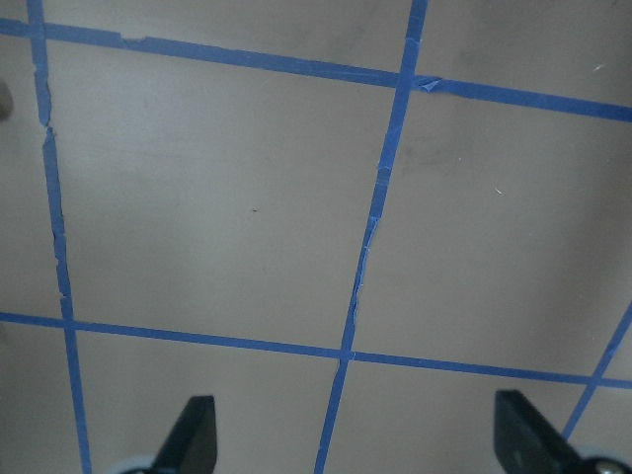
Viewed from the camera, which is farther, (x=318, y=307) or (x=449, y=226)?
(x=318, y=307)

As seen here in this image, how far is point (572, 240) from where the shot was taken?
36.0cm

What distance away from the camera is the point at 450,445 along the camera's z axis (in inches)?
18.14

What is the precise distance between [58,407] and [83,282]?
5.92 inches

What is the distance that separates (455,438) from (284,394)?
0.587 ft

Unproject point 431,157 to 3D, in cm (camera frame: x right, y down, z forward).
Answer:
(8.2, -5.9, 33.1)

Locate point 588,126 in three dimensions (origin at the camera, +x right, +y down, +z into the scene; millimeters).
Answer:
(190, -79, 321)

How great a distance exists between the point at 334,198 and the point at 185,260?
0.130 m

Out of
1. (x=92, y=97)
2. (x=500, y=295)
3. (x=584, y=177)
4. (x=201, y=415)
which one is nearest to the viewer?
(x=201, y=415)

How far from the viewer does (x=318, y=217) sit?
1.153 ft

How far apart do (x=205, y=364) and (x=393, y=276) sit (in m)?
0.188

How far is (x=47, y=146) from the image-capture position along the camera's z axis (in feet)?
1.072

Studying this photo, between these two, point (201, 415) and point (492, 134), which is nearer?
point (201, 415)

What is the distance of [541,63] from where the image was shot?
11.91 inches

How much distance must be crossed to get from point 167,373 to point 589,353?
38.1cm

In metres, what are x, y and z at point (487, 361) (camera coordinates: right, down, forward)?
(0.154, 0.111, 0.413)

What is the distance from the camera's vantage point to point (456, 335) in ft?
1.313

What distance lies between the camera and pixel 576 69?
0.998 feet

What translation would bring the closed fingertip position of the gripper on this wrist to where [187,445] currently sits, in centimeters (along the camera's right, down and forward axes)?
(-4.5, -0.6, -4.6)

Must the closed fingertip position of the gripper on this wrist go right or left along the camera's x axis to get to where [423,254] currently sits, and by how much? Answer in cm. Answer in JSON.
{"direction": "right", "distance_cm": 7.2}

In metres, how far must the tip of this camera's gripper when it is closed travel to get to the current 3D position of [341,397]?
0.287

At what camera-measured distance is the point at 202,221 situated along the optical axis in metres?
0.353

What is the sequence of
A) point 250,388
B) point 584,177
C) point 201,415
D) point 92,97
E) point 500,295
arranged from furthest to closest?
point 250,388, point 500,295, point 584,177, point 92,97, point 201,415

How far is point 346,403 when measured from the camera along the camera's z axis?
1.428 feet

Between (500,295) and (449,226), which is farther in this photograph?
(500,295)

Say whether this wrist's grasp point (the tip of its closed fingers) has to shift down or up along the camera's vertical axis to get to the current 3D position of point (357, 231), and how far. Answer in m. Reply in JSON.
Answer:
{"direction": "up", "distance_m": 0.064}

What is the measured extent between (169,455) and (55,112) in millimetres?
289
